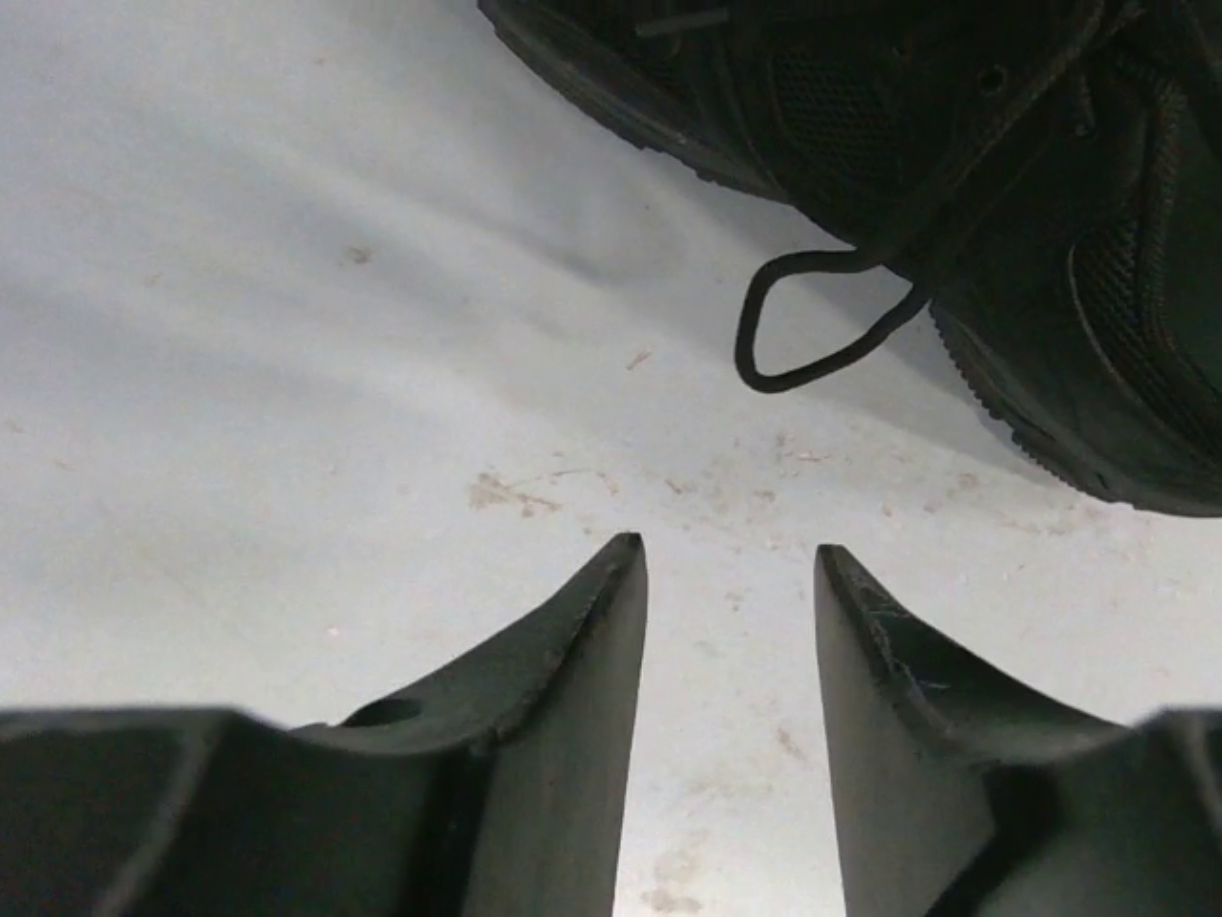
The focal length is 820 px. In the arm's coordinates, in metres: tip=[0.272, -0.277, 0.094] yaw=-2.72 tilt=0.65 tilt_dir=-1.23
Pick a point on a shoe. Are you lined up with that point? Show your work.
Shoe: at (1186, 352)
Where the gripper would land if lowered vertically: (707, 450)
Offset right in the picture ≈ 0.083 m
Offset up in the picture ≈ 0.036 m
Picture right, in the arm's axes = (cos(yaw), sin(yaw)) = (cos(-2.72), sin(-2.72)) = (-0.912, -0.409)
Picture up, in the arm's axes = (-sin(yaw), cos(yaw)) = (0.409, -0.912)
Move = offset right * picture right + offset up * picture up = 0.083 * (-0.912, -0.409) + 0.036 * (0.409, -0.912) = (-0.061, -0.067) m
Goal = tip + move = (0.272, -0.277) + (-0.061, -0.067) = (0.211, -0.344) m
Distance to move = sqrt((-0.061)^2 + (-0.067)^2) = 0.091 m
Lined up (within 0.02 m)? 0.091 >= 0.02, so no
